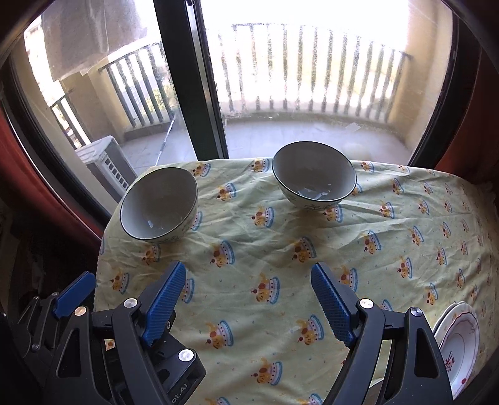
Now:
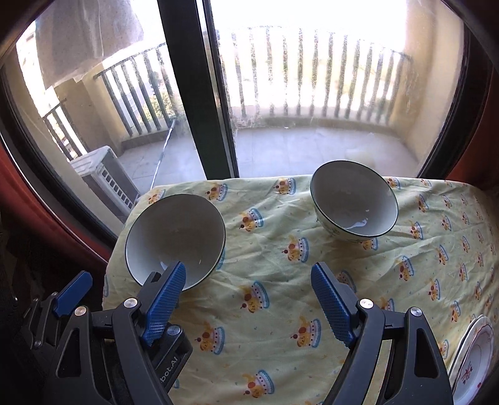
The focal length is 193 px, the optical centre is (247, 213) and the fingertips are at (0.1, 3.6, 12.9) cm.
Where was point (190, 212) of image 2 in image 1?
[174, 181]
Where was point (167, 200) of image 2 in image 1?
[156, 173]
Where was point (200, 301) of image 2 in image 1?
[177, 256]
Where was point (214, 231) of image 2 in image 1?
[190, 195]
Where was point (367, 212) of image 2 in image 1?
[329, 186]
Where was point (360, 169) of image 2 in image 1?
[324, 148]
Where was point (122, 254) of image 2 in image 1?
[117, 219]
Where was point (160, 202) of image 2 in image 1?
[150, 174]
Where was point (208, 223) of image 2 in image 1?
[186, 189]
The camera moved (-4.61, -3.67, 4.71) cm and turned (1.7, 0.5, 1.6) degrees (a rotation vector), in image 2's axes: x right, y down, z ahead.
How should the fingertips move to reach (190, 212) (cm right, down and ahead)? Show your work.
Match in image 1: (174, 181)
Lens distortion: too large to triangulate
Depth by eye ≈ 23.8 cm
Right of the camera ≈ -7.3 cm
Down from the camera ≈ -0.2 cm
From the fingertips = (right, down, depth) - fingertips = (-7.3, -0.2, 23.8) - (0.1, 3.6, 12.9) = (-7.4, -3.8, 10.9) cm
Between the fingers? no
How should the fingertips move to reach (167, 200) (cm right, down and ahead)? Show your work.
Match in image 1: (156, 173)
Lens distortion: too large to triangulate
Depth by eye ≈ 23.7 cm
Right of the camera ≈ -10.5 cm
Down from the camera ≈ -1.7 cm
From the fingertips = (right, down, depth) - fingertips = (-10.5, -1.7, 23.7) - (0.1, 3.6, 12.9) = (-10.6, -5.3, 10.8) cm
Between the fingers? no
